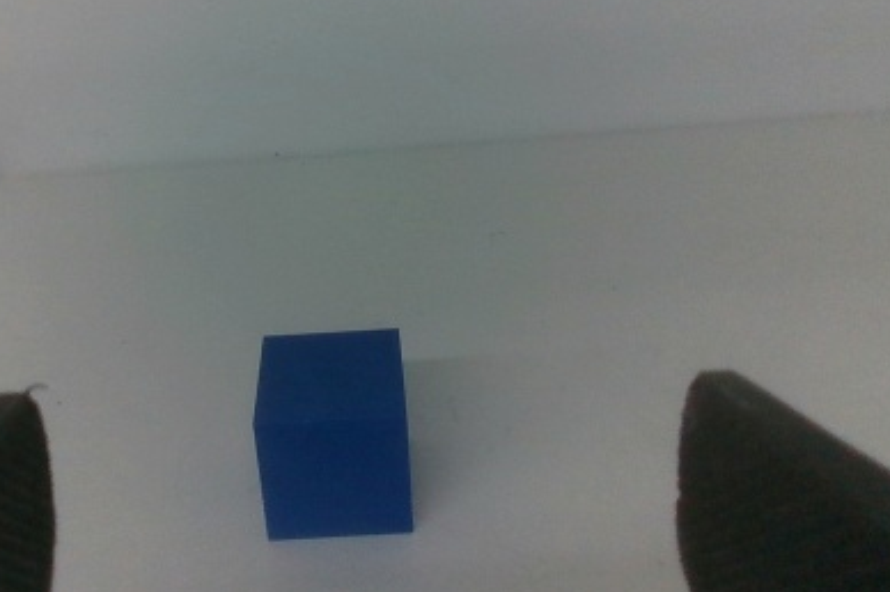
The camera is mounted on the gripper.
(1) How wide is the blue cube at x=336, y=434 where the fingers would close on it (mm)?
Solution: about 49 mm
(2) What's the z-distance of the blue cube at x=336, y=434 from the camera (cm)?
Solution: about 33.8 cm
